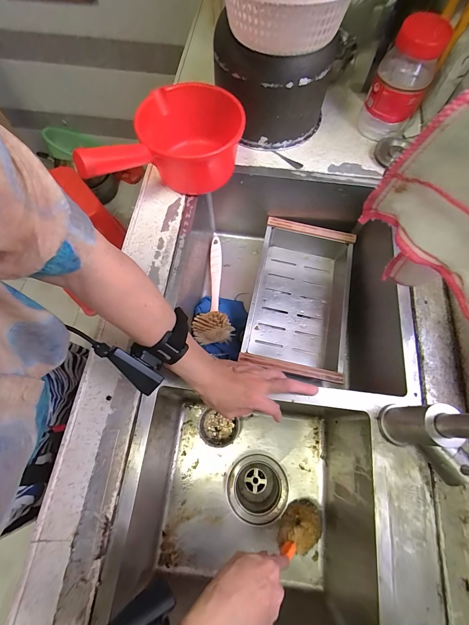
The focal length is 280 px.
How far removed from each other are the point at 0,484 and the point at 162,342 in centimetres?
17.6

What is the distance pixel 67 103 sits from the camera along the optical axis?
1.314 metres

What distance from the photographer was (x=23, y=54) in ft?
3.660

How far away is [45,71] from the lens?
1209 millimetres

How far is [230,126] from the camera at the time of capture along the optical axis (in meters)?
0.469

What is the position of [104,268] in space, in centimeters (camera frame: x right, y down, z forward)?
(-11.7, -4.0, 25.2)

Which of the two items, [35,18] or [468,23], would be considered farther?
[35,18]

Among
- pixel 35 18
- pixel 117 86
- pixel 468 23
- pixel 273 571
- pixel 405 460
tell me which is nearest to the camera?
pixel 273 571

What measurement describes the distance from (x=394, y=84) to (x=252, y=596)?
772 mm

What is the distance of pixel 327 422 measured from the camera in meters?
0.545

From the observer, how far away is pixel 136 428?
0.384 meters

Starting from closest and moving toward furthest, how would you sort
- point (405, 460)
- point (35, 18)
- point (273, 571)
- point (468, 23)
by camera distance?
point (273, 571) < point (405, 460) < point (468, 23) < point (35, 18)

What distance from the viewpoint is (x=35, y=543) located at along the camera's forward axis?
33.6 cm

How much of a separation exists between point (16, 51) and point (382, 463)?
5.845ft

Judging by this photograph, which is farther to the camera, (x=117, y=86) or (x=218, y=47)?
(x=117, y=86)

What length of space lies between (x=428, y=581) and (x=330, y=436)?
227 millimetres

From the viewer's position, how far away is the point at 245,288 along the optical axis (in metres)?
0.664

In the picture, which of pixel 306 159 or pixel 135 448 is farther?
pixel 306 159

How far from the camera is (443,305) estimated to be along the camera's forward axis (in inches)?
17.91

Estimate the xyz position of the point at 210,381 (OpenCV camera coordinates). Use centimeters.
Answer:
(-3.1, 9.1, 36.9)

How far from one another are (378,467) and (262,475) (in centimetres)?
29.0

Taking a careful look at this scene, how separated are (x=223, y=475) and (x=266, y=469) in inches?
4.25

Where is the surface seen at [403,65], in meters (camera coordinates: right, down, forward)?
(0.282, -0.414, 0.468)
